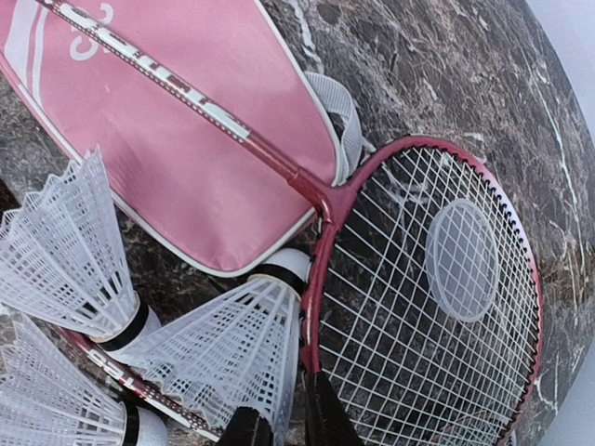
closer to camera (the spot at (428, 430) vs the spot at (294, 211)): spot at (294, 211)
distance camera to the spot at (291, 11) (m): 0.151
point-to-point distance the spot at (375, 229)–the spot at (428, 430) (m): 0.149
closer to viewer the spot at (522, 53) vs the spot at (180, 169): spot at (180, 169)
the spot at (375, 229) range from camera (m): 0.162
